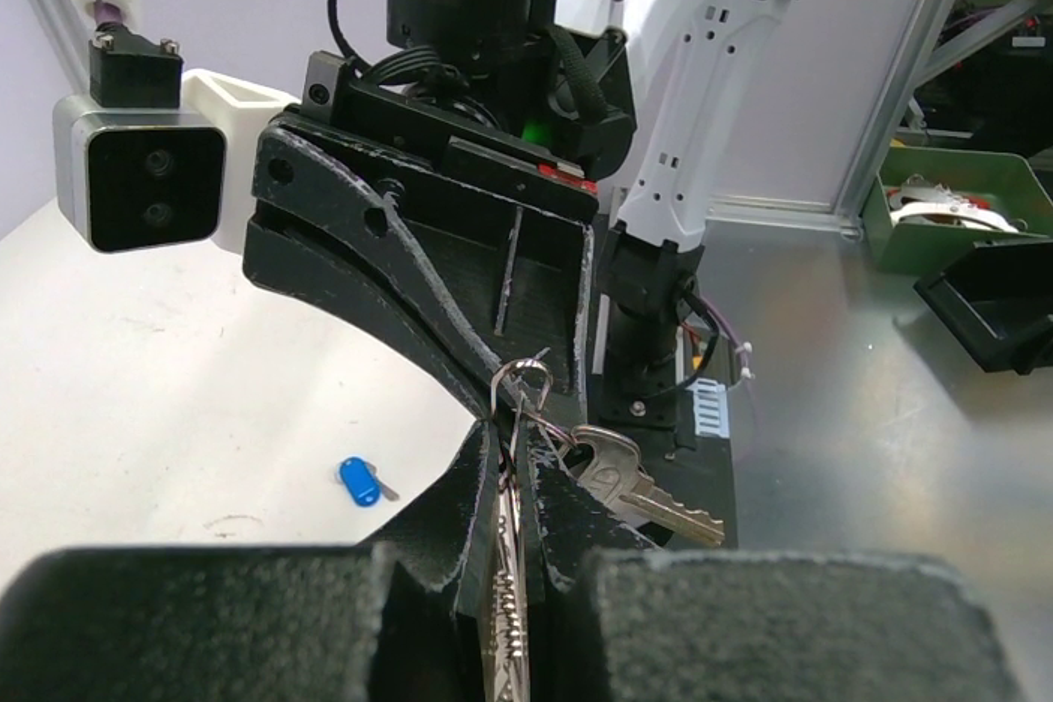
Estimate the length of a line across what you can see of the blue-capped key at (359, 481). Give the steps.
Real span ≈ 4.5 cm
Endpoints: (348, 458), (371, 505)
Span in the image = √((371 - 348)² + (505 - 458)²) = 52 px
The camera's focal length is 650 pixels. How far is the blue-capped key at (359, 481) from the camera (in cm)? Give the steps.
Distance = focal length × real span / span in the image = 650 × 4.5 / 52 = 56.2 cm
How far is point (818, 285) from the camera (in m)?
0.718
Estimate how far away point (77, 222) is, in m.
0.198
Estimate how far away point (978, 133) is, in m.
1.445
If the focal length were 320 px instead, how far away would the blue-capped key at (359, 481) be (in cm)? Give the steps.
Distance = focal length × real span / span in the image = 320 × 4.5 / 52 = 27.7 cm
